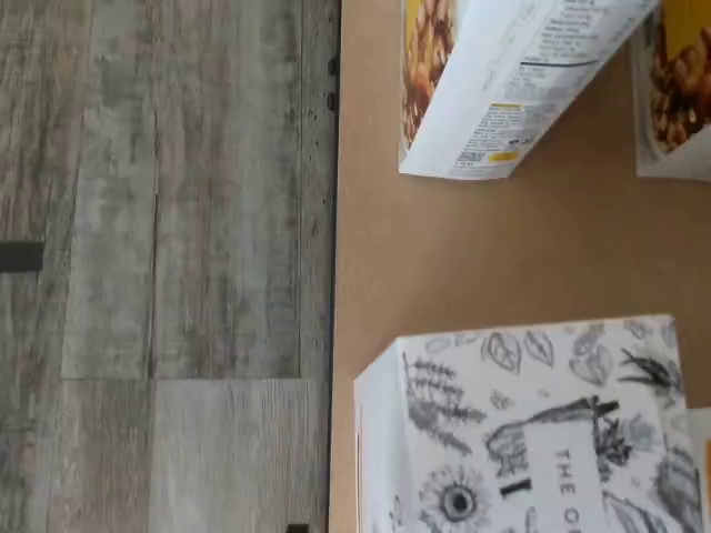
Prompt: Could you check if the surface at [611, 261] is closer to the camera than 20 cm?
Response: No.

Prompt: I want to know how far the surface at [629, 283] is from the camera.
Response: 34.6 cm.

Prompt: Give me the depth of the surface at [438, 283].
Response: 33.9 cm.

